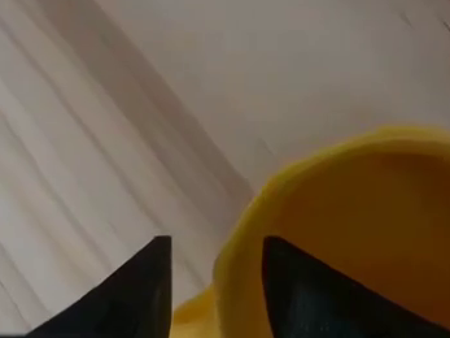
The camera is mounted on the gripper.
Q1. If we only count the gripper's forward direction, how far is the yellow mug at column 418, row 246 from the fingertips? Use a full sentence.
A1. The along-axis distance from the fingertips to the yellow mug at column 418, row 246 works out to 5.5 cm.

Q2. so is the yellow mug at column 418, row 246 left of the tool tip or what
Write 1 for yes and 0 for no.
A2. 0

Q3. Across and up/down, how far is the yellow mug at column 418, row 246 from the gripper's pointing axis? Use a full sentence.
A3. The alignment correction needed for the yellow mug at column 418, row 246 in the gripper's frame is 8.4 cm right and 2.6 cm down.

